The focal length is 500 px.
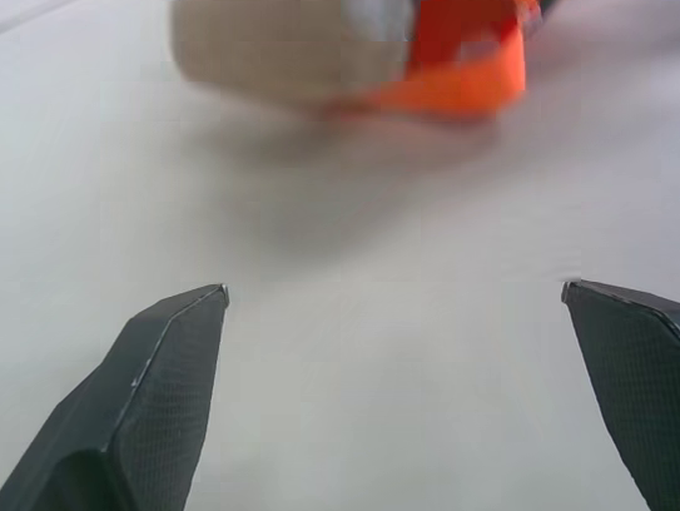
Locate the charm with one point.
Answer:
[289,24]

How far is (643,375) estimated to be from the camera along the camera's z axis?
0.247 feet

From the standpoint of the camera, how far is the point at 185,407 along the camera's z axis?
7.6 cm

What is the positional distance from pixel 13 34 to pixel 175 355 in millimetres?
318

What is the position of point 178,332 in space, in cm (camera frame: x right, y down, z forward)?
(-2.5, 1.2, 7.5)

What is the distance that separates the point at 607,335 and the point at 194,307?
7.2cm

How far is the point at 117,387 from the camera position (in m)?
0.06

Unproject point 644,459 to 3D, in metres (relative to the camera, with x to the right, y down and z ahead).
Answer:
(0.047, 0.032, 0.075)

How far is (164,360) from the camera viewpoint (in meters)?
0.07

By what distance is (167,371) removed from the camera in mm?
70

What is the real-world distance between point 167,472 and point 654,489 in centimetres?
7.2

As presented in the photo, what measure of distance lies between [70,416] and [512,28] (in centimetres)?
17.5

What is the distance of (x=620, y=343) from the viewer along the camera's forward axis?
0.268 feet

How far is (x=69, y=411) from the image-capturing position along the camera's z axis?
0.06 meters

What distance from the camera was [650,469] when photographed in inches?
2.91
